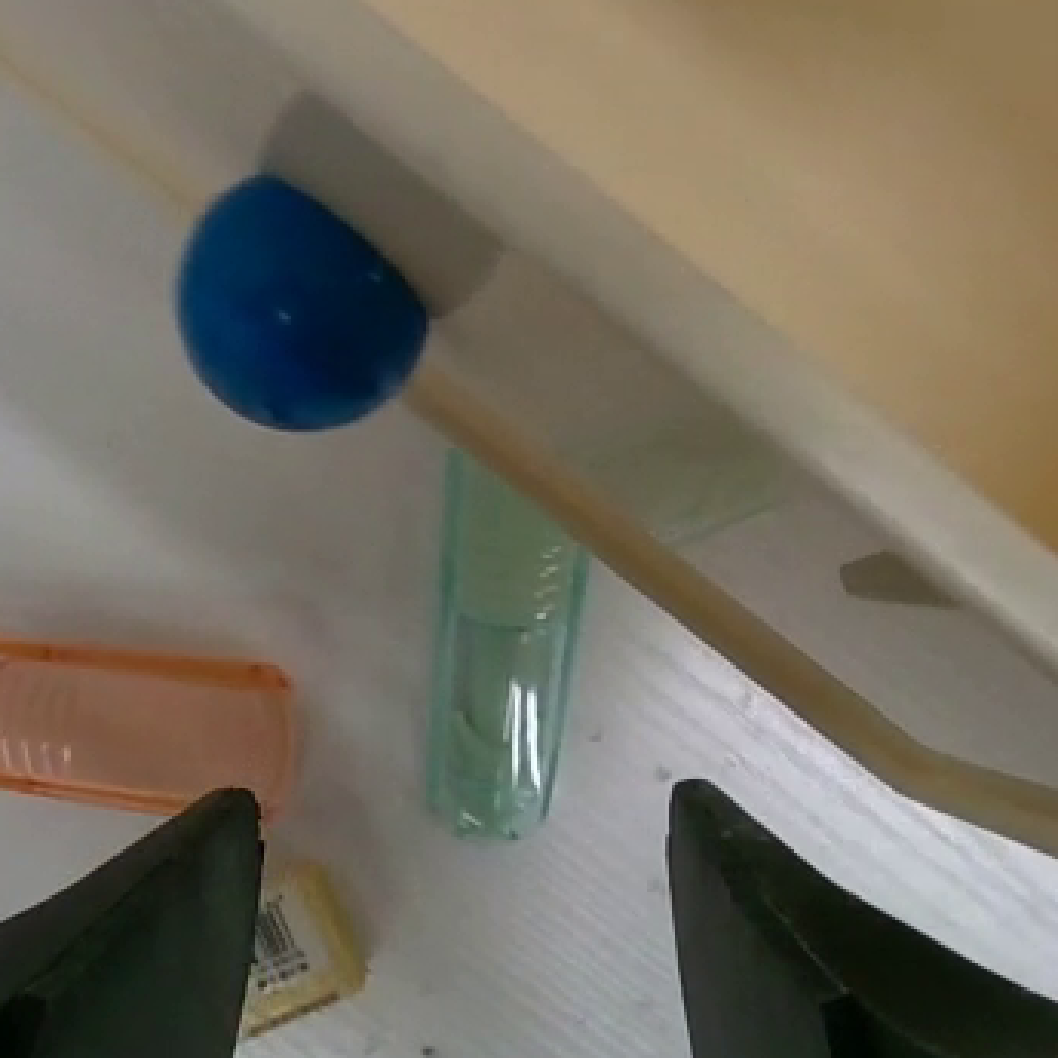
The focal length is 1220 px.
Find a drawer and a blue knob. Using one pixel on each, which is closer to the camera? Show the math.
Drawer: at (1041, 231), depth: about 14.0 cm
Blue knob: at (305, 323), depth: about 8.4 cm
Comparison: 8.4 < 14.0
Closer to the camera: blue knob
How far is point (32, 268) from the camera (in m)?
0.201
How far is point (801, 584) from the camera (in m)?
0.090
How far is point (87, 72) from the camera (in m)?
0.097
